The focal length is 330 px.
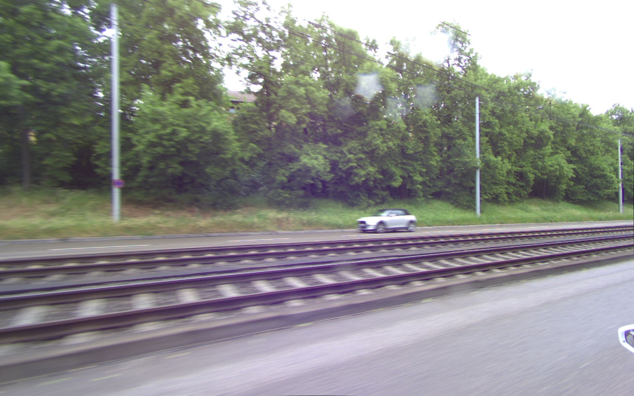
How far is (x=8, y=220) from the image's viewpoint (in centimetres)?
1334

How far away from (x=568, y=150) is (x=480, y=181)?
27.3 m

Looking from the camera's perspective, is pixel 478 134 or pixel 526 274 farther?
pixel 478 134

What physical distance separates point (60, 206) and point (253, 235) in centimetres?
980

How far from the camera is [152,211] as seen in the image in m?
17.8

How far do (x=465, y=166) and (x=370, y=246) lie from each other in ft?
84.3

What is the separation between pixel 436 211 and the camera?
27243 millimetres

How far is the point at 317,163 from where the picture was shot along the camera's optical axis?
2020 centimetres

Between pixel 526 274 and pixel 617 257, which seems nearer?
pixel 526 274

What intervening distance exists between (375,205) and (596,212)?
3495cm

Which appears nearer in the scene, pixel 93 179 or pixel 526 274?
pixel 526 274

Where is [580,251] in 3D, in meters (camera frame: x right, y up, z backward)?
(8.10, -1.54, -10.11)

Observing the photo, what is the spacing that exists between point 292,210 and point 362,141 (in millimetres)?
8262

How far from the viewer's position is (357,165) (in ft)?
80.7

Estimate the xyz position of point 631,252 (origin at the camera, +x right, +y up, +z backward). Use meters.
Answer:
(9.51, -1.54, -9.92)

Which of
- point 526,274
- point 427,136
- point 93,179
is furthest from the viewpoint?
point 427,136

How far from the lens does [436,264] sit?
26.6 feet

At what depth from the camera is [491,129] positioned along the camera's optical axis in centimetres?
3454

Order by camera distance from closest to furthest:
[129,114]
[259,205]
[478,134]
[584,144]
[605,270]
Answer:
[605,270] < [129,114] < [259,205] < [478,134] < [584,144]

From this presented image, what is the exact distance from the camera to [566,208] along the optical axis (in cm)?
3980

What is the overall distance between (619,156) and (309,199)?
60316mm

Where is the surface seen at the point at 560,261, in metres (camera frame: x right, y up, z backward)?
(5.78, -1.39, -7.78)

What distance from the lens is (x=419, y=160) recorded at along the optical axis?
99.8 ft
